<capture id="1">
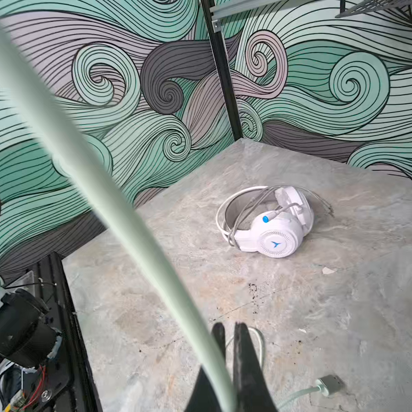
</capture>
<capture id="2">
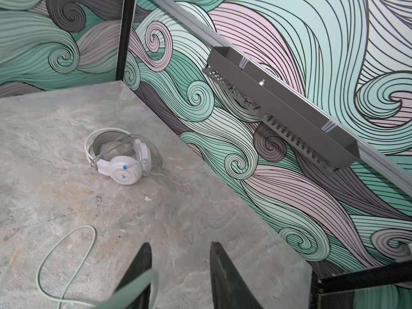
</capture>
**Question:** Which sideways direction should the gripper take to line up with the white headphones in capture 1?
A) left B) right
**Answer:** B

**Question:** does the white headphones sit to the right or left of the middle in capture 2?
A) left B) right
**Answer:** A

